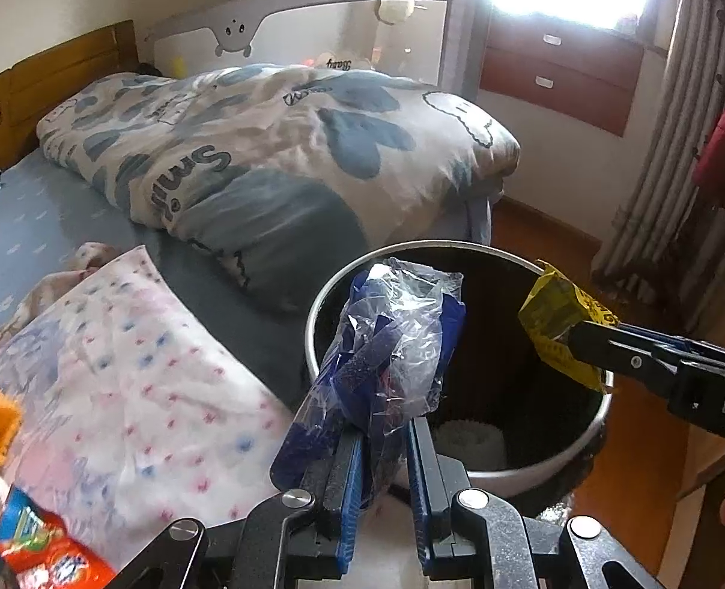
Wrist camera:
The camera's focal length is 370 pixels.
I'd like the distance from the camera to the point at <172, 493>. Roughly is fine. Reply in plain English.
It's 16 centimetres away.
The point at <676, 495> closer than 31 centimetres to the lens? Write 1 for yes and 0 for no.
0
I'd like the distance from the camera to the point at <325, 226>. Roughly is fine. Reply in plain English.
Looks like 37 centimetres.
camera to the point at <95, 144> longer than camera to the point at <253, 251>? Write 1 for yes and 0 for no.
1
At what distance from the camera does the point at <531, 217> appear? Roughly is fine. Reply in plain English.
The depth is 157 centimetres.
